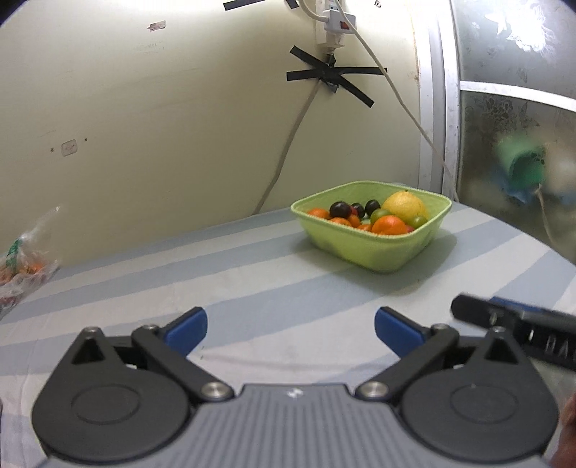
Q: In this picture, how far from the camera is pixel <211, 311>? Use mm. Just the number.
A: 259
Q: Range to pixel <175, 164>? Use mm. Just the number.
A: 423
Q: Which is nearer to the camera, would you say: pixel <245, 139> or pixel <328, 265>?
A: pixel <328, 265>
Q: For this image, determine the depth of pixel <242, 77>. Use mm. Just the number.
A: 397
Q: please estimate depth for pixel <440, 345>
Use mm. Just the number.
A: 77
